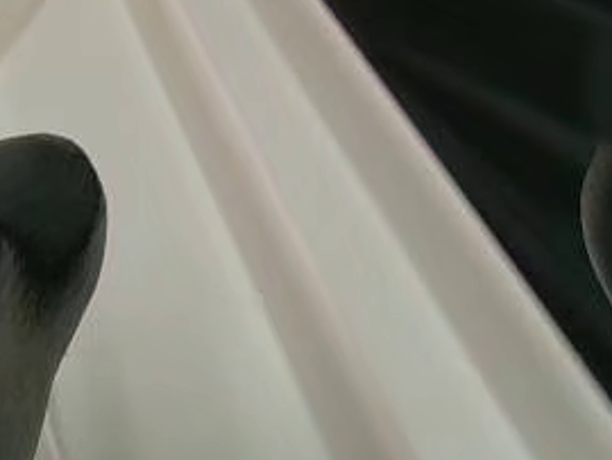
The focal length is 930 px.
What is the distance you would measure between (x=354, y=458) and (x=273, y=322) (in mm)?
40

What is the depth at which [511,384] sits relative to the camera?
0.739 ft

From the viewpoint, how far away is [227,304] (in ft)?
0.777

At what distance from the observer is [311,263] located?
0.249m

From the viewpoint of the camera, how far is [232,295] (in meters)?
0.239

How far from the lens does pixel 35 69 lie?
0.944ft

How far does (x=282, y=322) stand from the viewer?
235 mm

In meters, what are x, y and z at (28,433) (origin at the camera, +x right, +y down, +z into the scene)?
(-0.024, 0.017, 0.080)

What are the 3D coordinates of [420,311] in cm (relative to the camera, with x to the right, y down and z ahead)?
(2.9, 2.0, 23.9)

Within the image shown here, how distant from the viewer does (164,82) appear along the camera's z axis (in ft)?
0.966

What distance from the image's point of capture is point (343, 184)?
268mm

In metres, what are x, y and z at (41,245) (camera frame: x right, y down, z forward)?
(-0.023, 0.001, 0.080)

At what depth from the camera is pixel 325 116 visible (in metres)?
0.288

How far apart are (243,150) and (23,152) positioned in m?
0.183

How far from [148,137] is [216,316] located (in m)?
0.070
